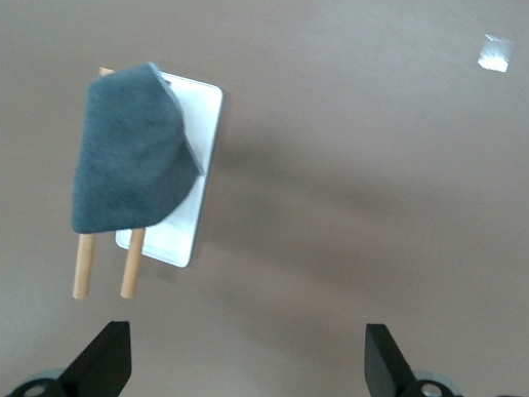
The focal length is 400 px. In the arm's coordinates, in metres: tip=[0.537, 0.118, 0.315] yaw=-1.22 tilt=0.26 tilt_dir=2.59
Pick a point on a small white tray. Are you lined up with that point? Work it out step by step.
Small white tray: pixel (170, 238)
Going straight down, the gripper lands at: (320, 167)
Offset right in the picture: about -0.194 m
Offset up in the picture: about -0.097 m
Picture right, in the arm's axes = (cos(yaw), sin(yaw)) = (cos(-1.22), sin(-1.22)) = (0.344, -0.939)
Picture up, in the arm's axes = (-sin(yaw), cos(yaw)) = (0.939, 0.344)
Move = offset right * picture right + offset up * picture up = -0.194 * (0.344, -0.939) + (-0.097) * (0.939, 0.344) = (-0.158, 0.149) m
Target = tip + move = (0.537, 0.118) + (-0.158, 0.149) = (0.379, 0.267) m
Distance to move = sqrt((-0.158)^2 + 0.149^2) = 0.217 m
Lined up (within 0.02 m)? 0.217 >= 0.02, so no
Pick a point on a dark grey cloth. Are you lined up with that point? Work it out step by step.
Dark grey cloth: pixel (135, 170)
Going straight down, the gripper lands at: (320, 167)
Offset right in the picture: about -0.163 m
Offset up in the picture: about 0.020 m
Picture right, in the arm's axes = (cos(yaw), sin(yaw)) = (cos(-1.22), sin(-1.22)) = (0.344, -0.939)
Picture up, in the arm's axes = (-sin(yaw), cos(yaw)) = (0.939, 0.344)
Move = offset right * picture right + offset up * picture up = -0.163 * (0.344, -0.939) + 0.020 * (0.939, 0.344) = (-0.037, 0.160) m
Target = tip + move = (0.537, 0.118) + (-0.037, 0.160) = (0.500, 0.278) m
Distance to move = sqrt((-0.037)^2 + 0.160^2) = 0.164 m
Lined up (within 0.02 m)? 0.164 >= 0.02, so no
